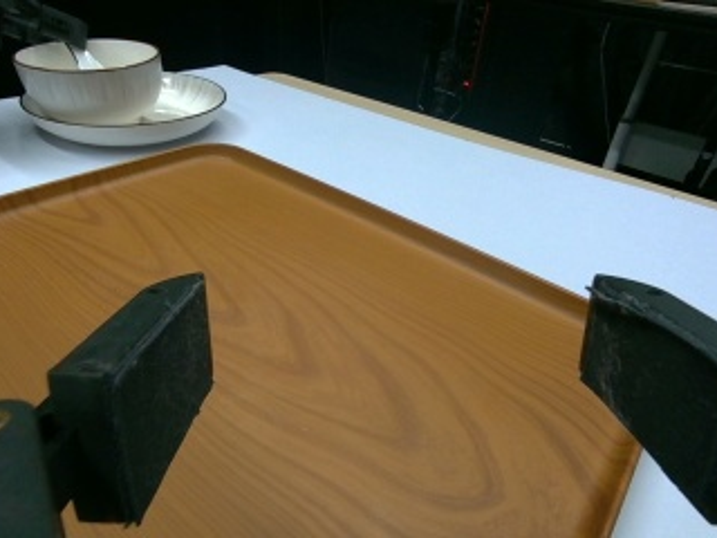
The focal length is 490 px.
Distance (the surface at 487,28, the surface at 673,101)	637mm
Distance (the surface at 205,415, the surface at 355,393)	64mm
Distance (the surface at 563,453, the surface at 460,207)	222mm
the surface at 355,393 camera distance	216mm
